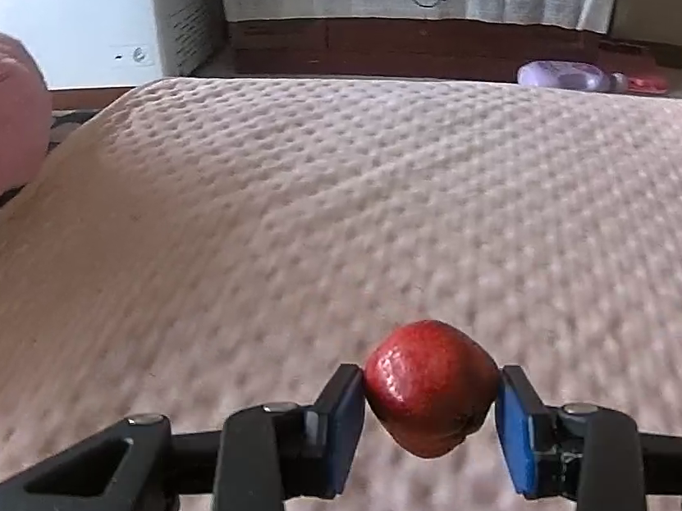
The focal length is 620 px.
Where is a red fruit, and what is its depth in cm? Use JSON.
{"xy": [430, 380], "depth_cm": 13.6}
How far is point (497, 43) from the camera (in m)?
1.776
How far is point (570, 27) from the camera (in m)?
1.734
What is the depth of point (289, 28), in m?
1.811
